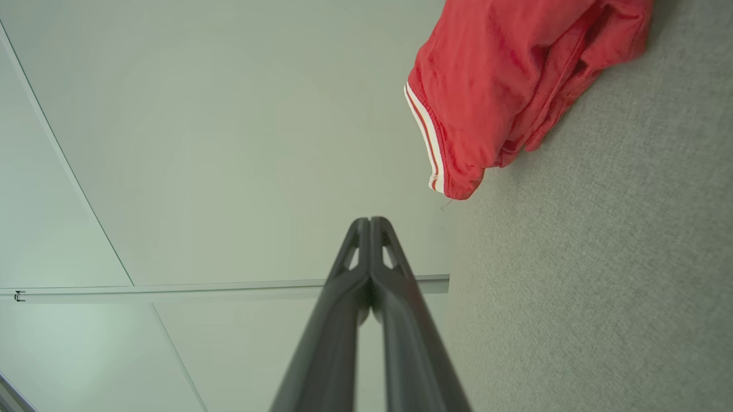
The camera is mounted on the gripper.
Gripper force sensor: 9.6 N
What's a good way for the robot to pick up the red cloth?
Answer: Gently pinch a raised fold, then lift slowly.
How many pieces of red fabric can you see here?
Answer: There is one piece of red fabric.
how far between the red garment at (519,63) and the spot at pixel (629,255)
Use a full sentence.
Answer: The Euclidean distance from the red garment at (519,63) to the spot at pixel (629,255) measures 10.3 cm.
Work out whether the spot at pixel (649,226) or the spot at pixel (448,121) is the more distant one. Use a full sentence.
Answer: In terms of distance to the camera, between the spot at pixel (649,226) and the spot at pixel (448,121) the larger belongs to the spot at pixel (448,121).
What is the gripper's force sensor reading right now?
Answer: 9.6 N
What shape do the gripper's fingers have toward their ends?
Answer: They taper to a narrow point.
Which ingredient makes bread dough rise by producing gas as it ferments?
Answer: Yeast
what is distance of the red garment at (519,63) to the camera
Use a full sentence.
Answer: Looking through the camera, the red garment at (519,63) is about 16.2 cm away.
